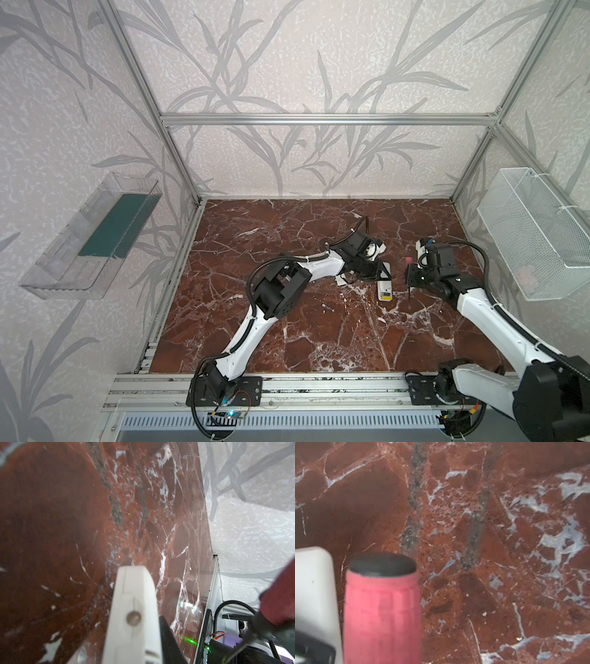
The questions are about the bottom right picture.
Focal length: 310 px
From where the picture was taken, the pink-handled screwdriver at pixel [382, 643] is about 75 mm away.
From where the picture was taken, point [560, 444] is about 225 mm away.
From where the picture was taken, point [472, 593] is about 207 mm away.
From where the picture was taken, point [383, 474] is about 221 mm away.
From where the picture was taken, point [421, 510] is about 216 mm away.
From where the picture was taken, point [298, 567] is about 146 mm away.
